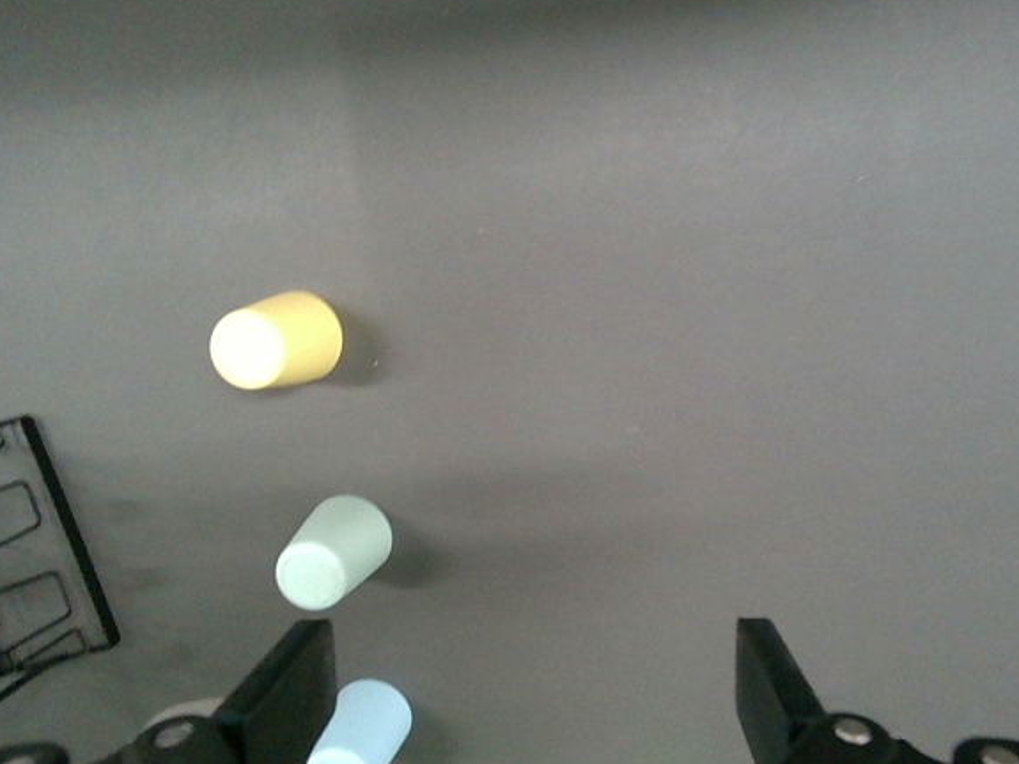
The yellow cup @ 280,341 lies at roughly 0.496 meters from the camera.
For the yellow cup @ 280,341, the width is 0.065 meters.
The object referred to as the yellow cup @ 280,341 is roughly 0.103 meters long.
